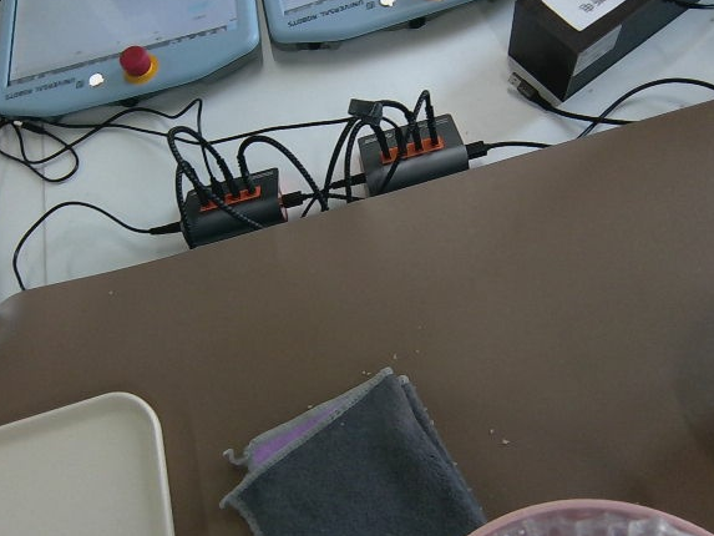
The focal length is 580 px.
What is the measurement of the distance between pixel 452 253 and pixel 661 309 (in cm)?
14.0

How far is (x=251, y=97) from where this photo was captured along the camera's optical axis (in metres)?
0.61

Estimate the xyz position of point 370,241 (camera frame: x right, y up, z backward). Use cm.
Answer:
(1.0, 1.9, -41.8)

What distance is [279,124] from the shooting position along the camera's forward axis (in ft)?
1.93

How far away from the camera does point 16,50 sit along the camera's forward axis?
64.4 cm

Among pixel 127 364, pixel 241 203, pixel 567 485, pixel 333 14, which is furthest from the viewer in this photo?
pixel 333 14

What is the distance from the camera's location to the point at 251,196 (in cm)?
53.3

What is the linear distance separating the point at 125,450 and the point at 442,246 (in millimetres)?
258

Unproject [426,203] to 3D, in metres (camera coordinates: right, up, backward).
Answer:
(0.051, 0.047, -0.422)

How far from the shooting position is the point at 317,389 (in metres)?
0.39

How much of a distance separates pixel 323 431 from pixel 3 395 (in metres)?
0.24

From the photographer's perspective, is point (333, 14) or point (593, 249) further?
point (333, 14)

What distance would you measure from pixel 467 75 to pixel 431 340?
31.2cm

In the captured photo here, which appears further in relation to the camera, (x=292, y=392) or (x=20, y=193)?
(x=20, y=193)

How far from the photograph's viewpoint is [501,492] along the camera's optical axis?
13.69 inches

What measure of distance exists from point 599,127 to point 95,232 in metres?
0.50

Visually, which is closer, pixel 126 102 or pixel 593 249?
pixel 593 249

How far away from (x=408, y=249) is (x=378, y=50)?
287 millimetres

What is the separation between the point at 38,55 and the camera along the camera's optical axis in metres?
0.64

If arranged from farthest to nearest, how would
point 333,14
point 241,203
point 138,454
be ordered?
point 333,14 → point 241,203 → point 138,454

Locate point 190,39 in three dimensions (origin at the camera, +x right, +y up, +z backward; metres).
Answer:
(-0.175, 0.239, -0.607)

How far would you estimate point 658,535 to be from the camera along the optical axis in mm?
254

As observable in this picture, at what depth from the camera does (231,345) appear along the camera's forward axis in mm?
407
